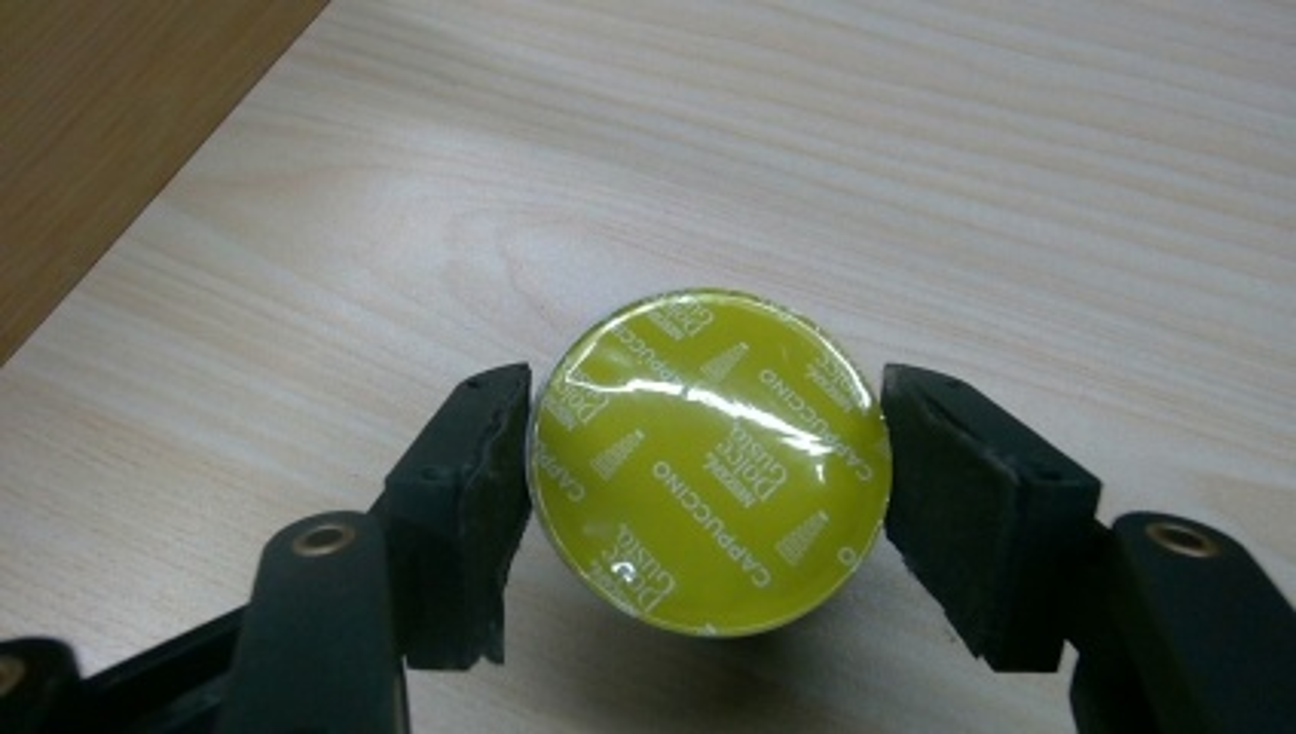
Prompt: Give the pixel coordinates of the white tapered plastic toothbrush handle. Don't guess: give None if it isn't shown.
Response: None

Prompt: will need to grip the yellow cappuccino capsule, how wide is it
Don't guess: give None if it isn't shown.
Response: around 0.044 metres

